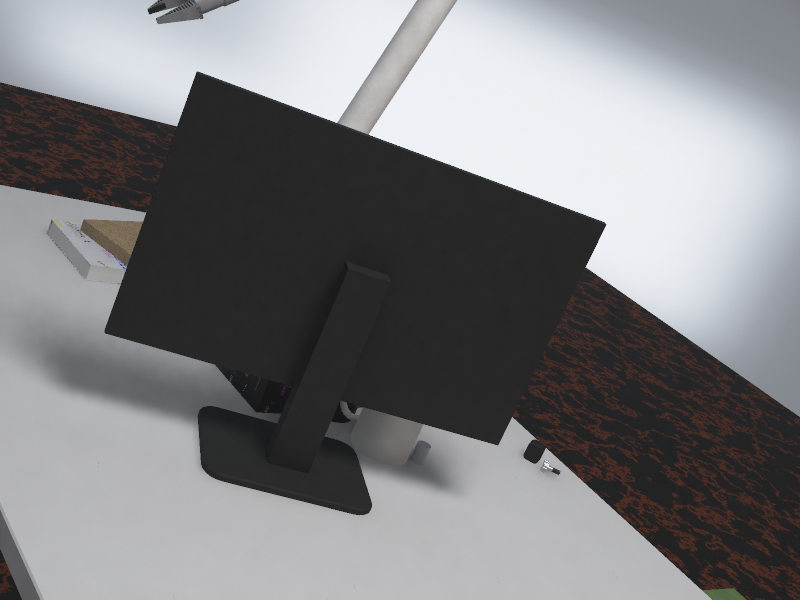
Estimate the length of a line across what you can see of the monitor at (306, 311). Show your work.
Physical size ~ 52.1 cm
Opposite edges: (134, 248), (523, 392)
Size in pixels = sqrt((523 - 134)**2 + (392 - 248)**2) = 415 px
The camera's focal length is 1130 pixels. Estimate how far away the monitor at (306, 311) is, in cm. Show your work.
Distance = focal length * physical size / size in pixels = 1130 * 52.1 / 415 = 141.9 cm
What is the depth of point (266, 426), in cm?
147.5
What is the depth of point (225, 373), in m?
1.586
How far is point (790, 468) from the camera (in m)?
5.263
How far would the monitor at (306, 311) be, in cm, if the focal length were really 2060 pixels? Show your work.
Distance = focal length * physical size / size in pixels = 2060 * 52.1 / 415 = 258.6 cm
